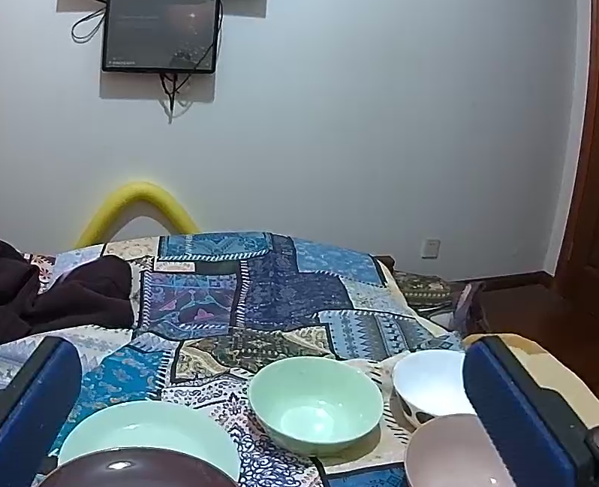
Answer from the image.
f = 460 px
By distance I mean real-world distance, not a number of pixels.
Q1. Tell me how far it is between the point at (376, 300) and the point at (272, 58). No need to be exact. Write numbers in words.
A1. One hundred nine centimetres.

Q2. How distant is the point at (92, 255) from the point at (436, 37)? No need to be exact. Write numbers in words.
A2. One hundred fifty-eight centimetres.

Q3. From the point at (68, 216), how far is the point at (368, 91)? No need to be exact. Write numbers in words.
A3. One hundred twenty-six centimetres.

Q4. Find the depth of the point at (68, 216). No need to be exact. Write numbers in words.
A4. One hundred fifty-eight centimetres.

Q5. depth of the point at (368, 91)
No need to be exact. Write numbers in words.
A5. One hundred seventy-five centimetres.

